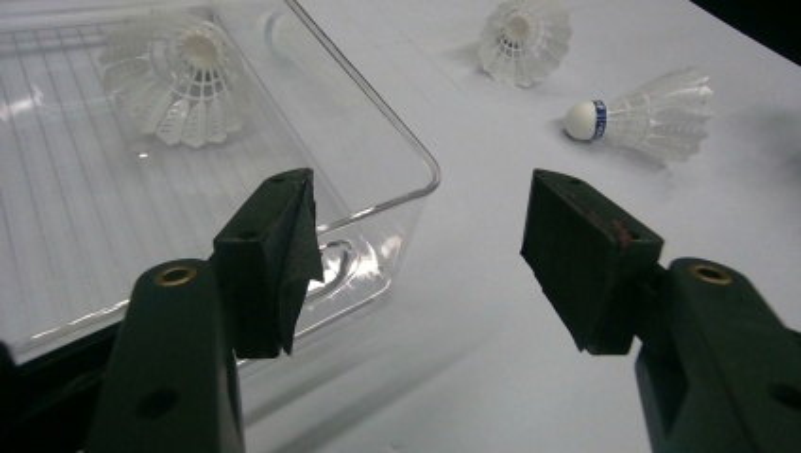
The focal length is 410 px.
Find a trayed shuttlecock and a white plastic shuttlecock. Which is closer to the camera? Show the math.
Trayed shuttlecock: at (174, 74), depth ≈ 22.4 cm
White plastic shuttlecock: at (526, 33), depth ≈ 30.0 cm
Comparison: 22.4 < 30.0
Answer: trayed shuttlecock
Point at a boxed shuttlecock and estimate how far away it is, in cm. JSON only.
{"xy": [178, 99], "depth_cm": 22.1}
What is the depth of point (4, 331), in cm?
14.9
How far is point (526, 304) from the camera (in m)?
0.20
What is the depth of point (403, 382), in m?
0.17
